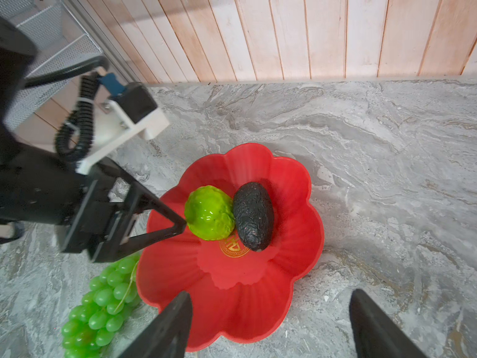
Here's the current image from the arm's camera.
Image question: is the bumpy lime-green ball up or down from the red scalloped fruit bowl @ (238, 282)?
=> up
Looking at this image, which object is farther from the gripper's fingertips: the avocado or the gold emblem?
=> the gold emblem
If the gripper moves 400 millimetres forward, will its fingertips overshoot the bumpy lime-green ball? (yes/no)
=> yes
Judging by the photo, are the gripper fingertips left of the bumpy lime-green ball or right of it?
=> right
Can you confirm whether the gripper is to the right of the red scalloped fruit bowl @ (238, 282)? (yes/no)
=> yes
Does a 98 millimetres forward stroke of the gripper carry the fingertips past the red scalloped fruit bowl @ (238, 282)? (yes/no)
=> no
